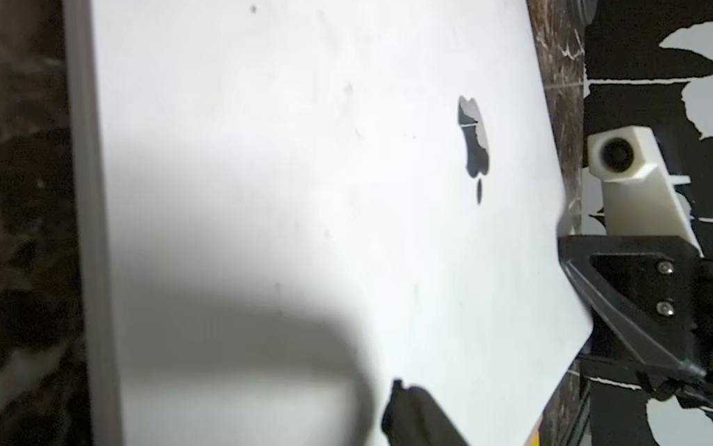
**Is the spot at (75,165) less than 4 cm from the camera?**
no

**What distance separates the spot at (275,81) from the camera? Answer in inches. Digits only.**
3.7

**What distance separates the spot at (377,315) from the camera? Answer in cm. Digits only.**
12.6

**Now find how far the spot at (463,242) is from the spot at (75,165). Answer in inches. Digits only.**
5.3

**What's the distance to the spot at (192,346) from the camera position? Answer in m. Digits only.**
0.085

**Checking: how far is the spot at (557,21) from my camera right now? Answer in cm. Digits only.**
47.8

